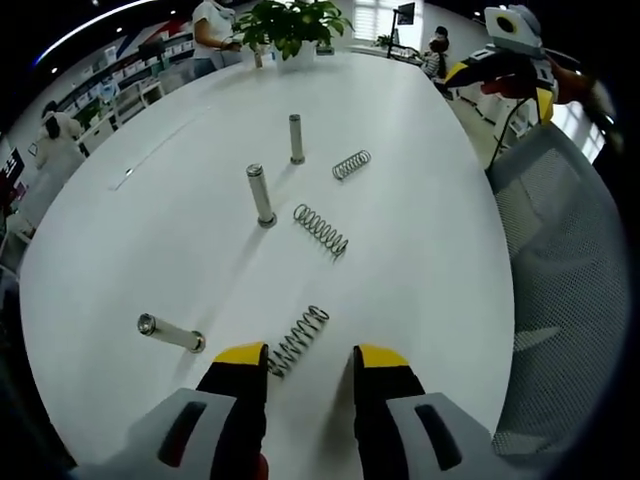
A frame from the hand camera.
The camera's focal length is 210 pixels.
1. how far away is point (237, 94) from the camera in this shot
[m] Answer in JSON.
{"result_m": 0.411}
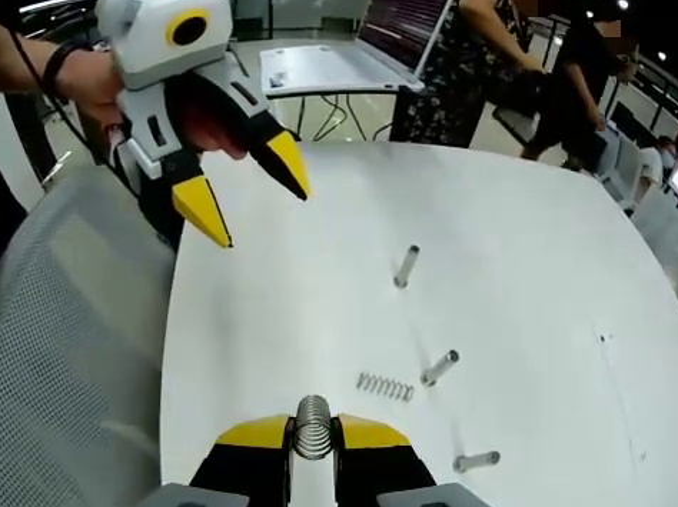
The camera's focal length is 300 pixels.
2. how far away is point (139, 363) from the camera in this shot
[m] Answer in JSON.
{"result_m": 0.254}
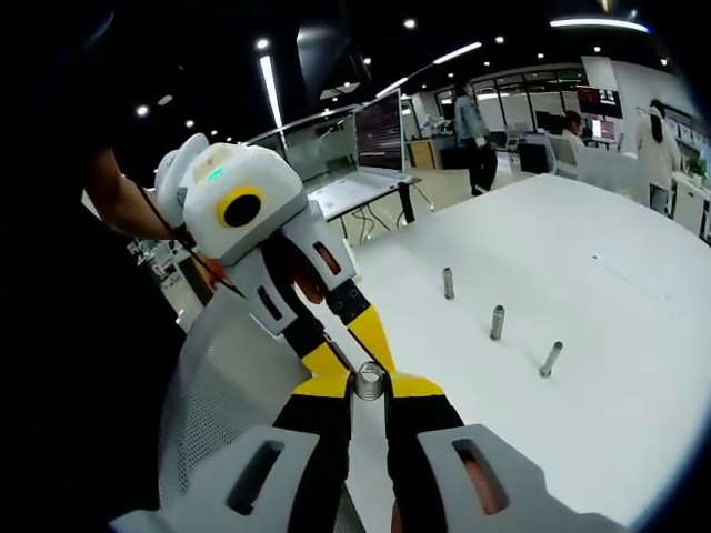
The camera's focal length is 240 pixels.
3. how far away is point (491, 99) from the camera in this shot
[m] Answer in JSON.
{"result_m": 3.886}
